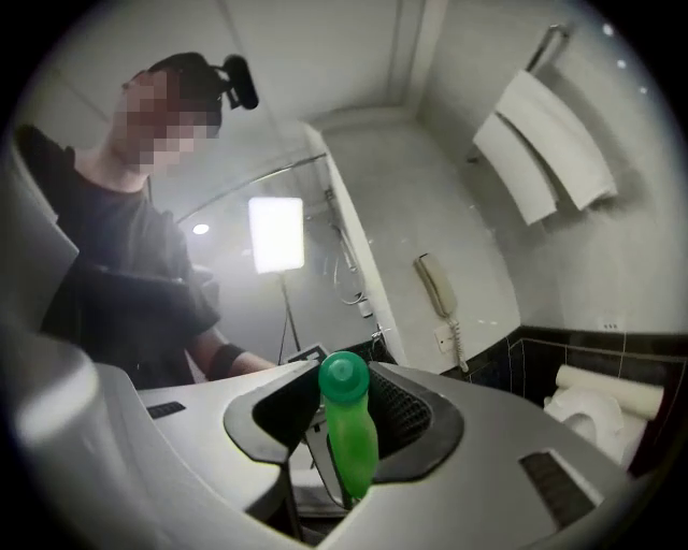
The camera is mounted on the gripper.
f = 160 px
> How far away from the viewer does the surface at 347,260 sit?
Roughly 112.3 cm
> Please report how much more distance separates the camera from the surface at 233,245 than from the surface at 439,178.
Roughly 74.8 cm
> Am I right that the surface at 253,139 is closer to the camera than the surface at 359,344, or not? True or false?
True
